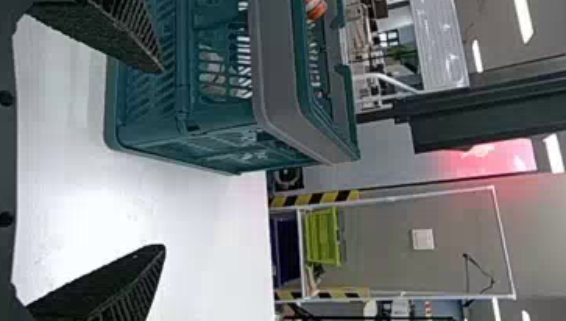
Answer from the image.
Could you tell me how far apart the spot at (307, 245) and the spot at (417, 117) really are?

3.3 feet

how far away is the spot at (298, 106) from the camera in this shot

1.0 feet

Which is further into the scene, the spot at (286, 92) or the spot at (518, 223)?

The spot at (518, 223)

Distance of the spot at (551, 201) from camera < 10 feet? True or false?

True

Judging from the image, how far is the spot at (518, 223) from the spot at (298, 106)?

7.1 feet

farther from camera: the spot at (307, 245) or the spot at (417, 117)?

The spot at (307, 245)

What depth would a depth sensor at the camera report for the spot at (362, 250)?

7.3 feet

dist the spot at (551, 201) to the spot at (362, 250)?

3.7 feet

